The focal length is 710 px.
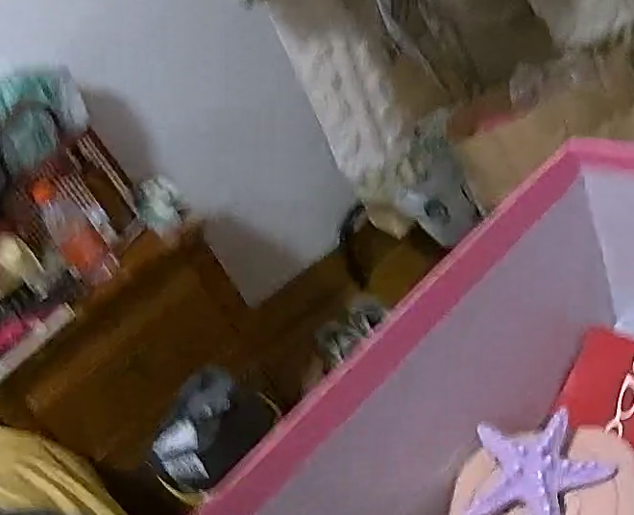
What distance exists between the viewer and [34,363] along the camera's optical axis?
1.031 meters

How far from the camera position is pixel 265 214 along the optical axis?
1582 mm

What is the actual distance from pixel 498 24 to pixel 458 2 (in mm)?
87

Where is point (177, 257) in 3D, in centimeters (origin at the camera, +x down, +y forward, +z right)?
(-0.4, 110.0, -21.6)

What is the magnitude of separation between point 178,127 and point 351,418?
1.290m

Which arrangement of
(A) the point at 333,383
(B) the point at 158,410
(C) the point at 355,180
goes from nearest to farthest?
1. (A) the point at 333,383
2. (C) the point at 355,180
3. (B) the point at 158,410

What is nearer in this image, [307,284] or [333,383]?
[333,383]

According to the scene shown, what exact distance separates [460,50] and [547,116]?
0.459 meters

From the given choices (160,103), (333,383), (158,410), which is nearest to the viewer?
(333,383)

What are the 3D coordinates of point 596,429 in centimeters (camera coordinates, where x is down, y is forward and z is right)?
(5.8, 23.9, 10.1)

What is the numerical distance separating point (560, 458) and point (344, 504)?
0.077 m

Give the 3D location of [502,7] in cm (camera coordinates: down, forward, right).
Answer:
(-47.4, 123.7, 33.6)

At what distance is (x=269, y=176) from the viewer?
156.3 centimetres

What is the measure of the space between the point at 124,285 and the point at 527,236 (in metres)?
0.888

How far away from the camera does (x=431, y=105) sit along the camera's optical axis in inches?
52.96

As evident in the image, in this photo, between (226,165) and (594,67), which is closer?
(594,67)

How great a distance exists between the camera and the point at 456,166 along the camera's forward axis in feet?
3.986

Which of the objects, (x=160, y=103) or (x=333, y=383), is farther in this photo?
(x=160, y=103)

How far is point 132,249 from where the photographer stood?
1.114 m

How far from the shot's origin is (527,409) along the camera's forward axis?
27.6 centimetres

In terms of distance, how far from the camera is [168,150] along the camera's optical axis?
1440 mm

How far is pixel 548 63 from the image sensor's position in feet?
3.551

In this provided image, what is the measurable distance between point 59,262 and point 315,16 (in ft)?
1.880
